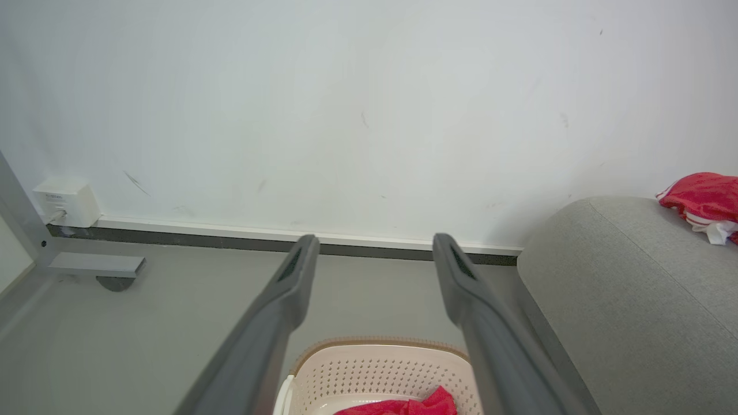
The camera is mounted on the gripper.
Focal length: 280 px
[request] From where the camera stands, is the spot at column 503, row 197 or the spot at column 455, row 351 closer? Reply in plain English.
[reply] The spot at column 455, row 351 is closer.
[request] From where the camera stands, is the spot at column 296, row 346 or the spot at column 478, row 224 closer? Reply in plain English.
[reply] The spot at column 296, row 346 is closer.
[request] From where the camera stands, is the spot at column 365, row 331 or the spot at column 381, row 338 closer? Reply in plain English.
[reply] The spot at column 381, row 338 is closer.
